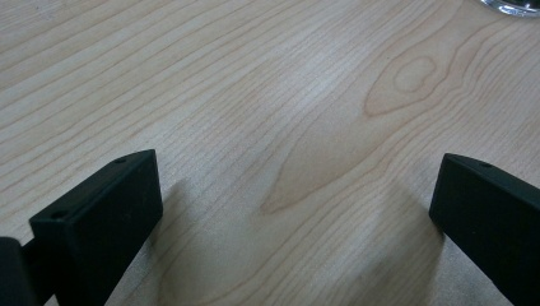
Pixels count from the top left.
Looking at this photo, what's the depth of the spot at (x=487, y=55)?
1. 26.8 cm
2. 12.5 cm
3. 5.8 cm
2.
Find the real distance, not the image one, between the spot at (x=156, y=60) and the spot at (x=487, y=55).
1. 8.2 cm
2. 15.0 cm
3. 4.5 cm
2.
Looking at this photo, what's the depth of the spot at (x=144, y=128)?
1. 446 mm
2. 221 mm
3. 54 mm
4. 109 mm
4.
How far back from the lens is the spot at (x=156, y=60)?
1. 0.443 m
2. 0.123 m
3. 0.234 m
2.
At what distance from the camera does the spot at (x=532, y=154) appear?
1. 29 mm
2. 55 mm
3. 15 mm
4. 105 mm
4.
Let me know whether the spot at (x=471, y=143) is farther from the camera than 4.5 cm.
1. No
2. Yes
2.
